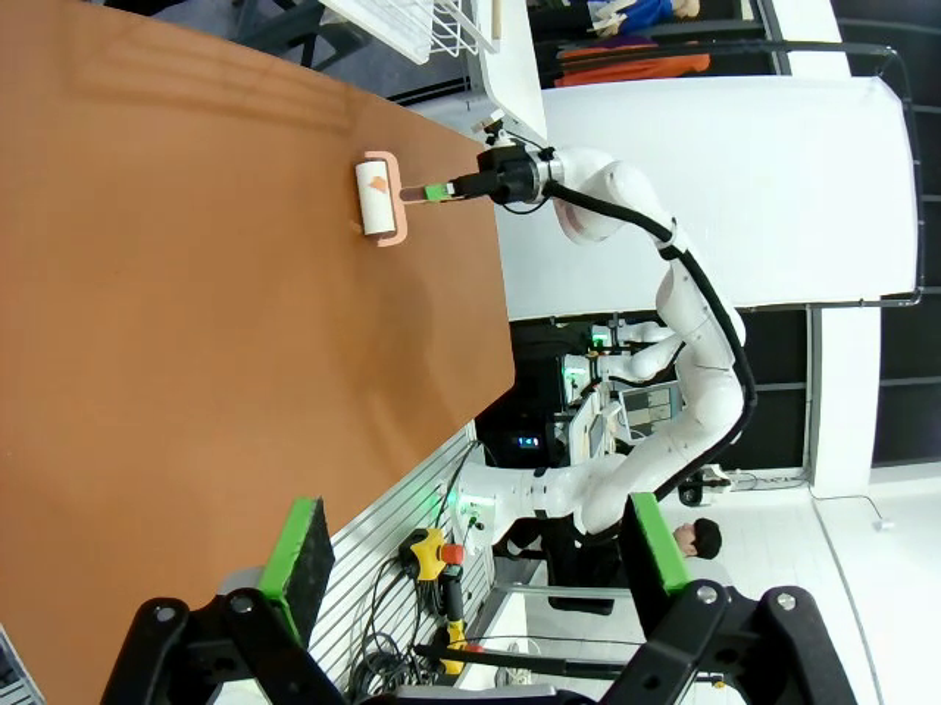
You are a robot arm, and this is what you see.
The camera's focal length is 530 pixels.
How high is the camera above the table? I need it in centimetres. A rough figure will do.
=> 40 cm
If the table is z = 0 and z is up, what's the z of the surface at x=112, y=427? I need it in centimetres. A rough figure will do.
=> 0 cm
